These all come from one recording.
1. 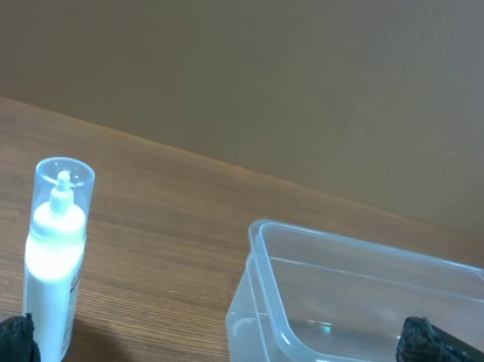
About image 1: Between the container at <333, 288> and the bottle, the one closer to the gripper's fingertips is the bottle.
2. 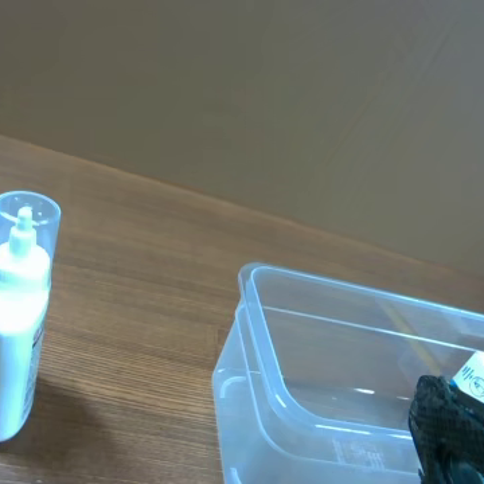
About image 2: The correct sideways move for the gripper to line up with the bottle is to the left.
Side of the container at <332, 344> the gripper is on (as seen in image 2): left
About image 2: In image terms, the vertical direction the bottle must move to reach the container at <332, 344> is down.
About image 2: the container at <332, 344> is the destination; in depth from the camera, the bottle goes farther
